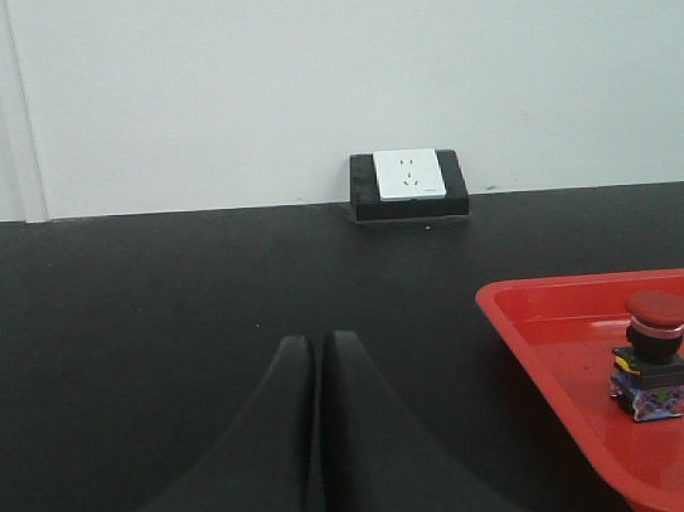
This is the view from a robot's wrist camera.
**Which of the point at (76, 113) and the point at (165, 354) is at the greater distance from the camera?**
The point at (76, 113)

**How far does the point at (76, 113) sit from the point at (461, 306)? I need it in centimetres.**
56.7 cm

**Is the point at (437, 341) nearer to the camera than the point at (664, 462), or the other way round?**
The point at (664, 462)

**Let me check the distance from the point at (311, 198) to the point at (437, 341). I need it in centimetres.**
41.4 cm

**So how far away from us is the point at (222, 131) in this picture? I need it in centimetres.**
83.2 cm

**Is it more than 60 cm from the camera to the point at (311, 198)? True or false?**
True

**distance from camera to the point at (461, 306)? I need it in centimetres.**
57.2 cm

